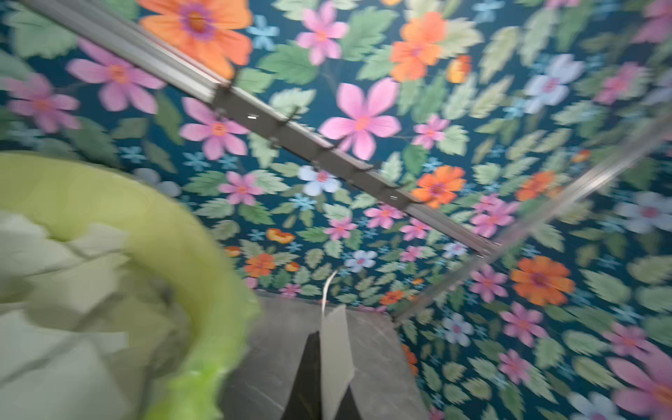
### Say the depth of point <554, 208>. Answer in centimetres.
65.0 centimetres from the camera.

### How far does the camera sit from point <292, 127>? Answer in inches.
Looks like 13.4 inches.

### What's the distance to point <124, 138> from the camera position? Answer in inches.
Depth: 13.5 inches.

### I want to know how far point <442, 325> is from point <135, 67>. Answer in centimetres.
Somewhere around 97.7 centimetres.

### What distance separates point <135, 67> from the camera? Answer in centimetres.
Point <135, 67> sits about 29.2 centimetres away.

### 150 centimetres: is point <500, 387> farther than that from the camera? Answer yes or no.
No

